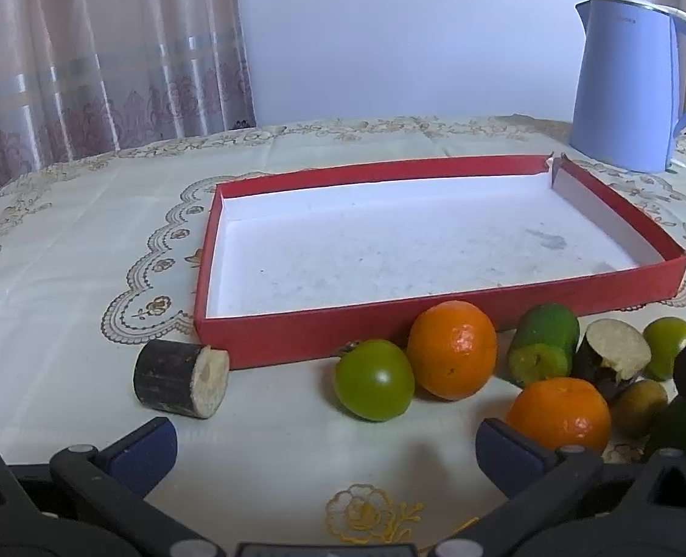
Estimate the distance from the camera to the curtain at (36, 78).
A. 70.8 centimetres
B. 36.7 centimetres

A

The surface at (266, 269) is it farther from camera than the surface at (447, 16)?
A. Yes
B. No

B

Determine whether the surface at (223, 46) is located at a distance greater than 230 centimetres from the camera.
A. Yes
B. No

B

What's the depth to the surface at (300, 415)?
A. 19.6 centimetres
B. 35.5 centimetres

A

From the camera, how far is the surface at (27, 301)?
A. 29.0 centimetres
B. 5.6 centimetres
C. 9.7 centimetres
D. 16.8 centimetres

A

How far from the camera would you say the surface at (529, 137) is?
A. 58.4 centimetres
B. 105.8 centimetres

A

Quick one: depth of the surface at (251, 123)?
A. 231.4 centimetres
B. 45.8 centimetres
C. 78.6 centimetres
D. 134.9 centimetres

D

